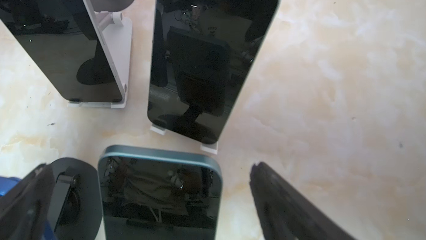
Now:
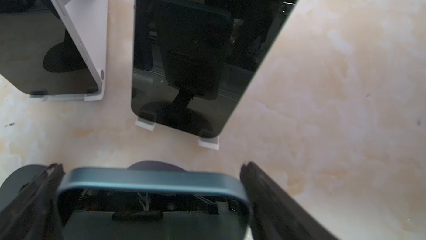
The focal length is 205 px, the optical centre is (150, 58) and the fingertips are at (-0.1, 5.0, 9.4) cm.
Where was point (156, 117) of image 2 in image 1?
[167, 124]
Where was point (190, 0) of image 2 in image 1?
[196, 33]
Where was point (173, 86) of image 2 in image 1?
[184, 102]
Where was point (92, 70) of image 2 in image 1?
[118, 84]
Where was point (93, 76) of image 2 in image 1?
[119, 89]
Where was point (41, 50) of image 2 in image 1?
[75, 65]
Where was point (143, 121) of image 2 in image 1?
[156, 127]
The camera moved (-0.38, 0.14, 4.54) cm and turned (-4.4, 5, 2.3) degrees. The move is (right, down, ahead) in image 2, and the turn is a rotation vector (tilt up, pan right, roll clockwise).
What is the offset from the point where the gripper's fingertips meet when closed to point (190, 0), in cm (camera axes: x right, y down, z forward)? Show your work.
In image 1: (196, 33)
Lens distortion: small, but non-square pixels can throw off triangulation
Estimated depth ≈ 9.5 cm
Right of the camera ≈ 1.9 cm
Down from the camera ≈ -2.5 cm
Offset = (right, down, depth) - fingertips = (1.9, -2.5, 9.5) - (-0.1, 5.0, 9.4) = (2.0, -7.5, 0.1) cm
Between the fingers? no
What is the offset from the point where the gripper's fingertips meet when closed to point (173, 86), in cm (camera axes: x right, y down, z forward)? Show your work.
In image 1: (184, 102)
Lens distortion: small
Corrected for the turn = (184, 102) rotated by (4.4, -5, -2.3) degrees = (167, 84)
Shift in x = 167 - 173 = -6 px, too small to triangulate
Estimated depth ≈ 13.3 cm
Right of the camera = (x - centre x) · depth / focal length = (173 - 150) · 13.3 / 205 = 1.5 cm
Down from the camera = (y - centre y) · depth / focal length = (86 - 58) · 13.3 / 205 = 1.8 cm
Offset = (right, down, depth) - fingertips = (1.5, 1.8, 13.3) - (-0.1, 5.0, 9.4) = (1.6, -3.2, 3.9) cm
Between the fingers? no
